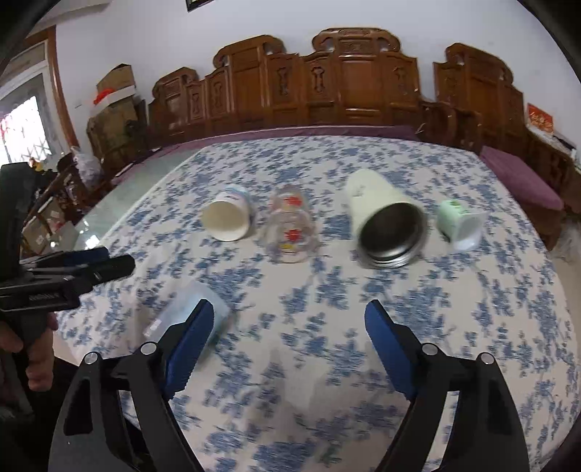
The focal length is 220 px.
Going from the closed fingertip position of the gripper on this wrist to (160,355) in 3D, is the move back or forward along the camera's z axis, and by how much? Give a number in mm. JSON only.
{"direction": "back", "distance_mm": 60}

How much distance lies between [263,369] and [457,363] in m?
0.18

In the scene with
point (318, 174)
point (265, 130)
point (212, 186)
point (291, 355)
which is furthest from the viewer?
point (265, 130)

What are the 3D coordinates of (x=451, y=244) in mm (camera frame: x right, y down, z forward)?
(236, 0, 263)

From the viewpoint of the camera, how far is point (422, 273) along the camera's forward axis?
0.24 m

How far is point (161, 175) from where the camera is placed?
26.03 inches

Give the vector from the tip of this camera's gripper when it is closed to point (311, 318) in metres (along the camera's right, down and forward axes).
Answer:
(0.022, 0.041, 0.097)

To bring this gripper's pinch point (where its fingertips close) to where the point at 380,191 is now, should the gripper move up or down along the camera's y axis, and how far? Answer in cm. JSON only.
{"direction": "up", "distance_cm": 9.8}

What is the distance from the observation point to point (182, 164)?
0.69m

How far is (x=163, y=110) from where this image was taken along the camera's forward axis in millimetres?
1445

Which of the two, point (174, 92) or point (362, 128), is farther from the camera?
point (174, 92)

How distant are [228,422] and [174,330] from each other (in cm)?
14.2

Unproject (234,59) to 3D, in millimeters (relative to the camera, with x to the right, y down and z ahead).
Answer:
(-368, -1256, 1088)

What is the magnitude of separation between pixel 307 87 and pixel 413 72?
0.66 m

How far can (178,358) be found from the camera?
7.2 centimetres

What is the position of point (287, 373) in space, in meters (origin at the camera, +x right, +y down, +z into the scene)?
(-0.001, 0.121, 0.186)

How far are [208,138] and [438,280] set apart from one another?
1.63 m

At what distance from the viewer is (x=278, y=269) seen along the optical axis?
28.3cm

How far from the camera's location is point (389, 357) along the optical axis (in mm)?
83

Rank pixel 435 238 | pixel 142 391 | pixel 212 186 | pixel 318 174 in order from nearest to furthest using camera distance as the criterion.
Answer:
1. pixel 142 391
2. pixel 435 238
3. pixel 318 174
4. pixel 212 186

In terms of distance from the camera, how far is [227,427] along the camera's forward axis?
0.485 feet

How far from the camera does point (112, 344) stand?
0.22 m

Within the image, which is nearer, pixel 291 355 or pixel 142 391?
pixel 142 391

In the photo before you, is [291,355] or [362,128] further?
[362,128]

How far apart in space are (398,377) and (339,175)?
43.0cm

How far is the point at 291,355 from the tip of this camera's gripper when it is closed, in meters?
0.10

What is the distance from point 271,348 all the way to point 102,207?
2.696ft
